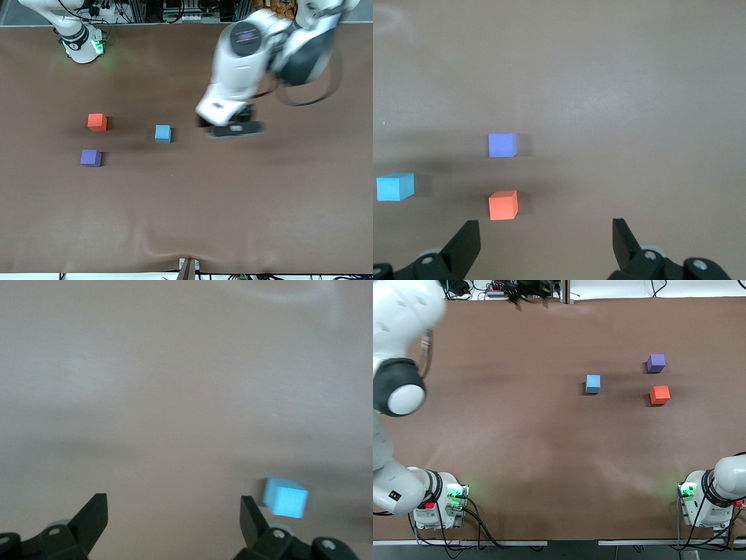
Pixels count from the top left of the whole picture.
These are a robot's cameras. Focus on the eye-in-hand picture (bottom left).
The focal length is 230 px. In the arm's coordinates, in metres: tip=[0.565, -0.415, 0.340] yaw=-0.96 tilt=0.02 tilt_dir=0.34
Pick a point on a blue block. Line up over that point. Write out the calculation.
Blue block: at (285, 499)
Where the gripper would land: (182, 440)
Gap right in the picture ≈ 0.205 m
Gap up in the picture ≈ -0.115 m
Picture right, in the arm's axes = (cos(yaw), sin(yaw)) = (cos(-0.96), sin(-0.96)) = (0.574, -0.819)
Picture up, in the arm's axes = (-sin(yaw), cos(yaw)) = (0.819, 0.574)
Move = gap right × picture right + gap up × picture up = 0.205 × (0.574, -0.819) + (-0.115) × (0.819, 0.574) = (0.023, -0.234) m
New position = tip + move = (0.565, -0.415) + (0.023, -0.234) = (0.588, -0.649) m
Length of the move = √(0.023² + (-0.234)²) = 0.235 m
Lined up to begin with (within 0.02 m)? 0.235 ≥ 0.02, so no
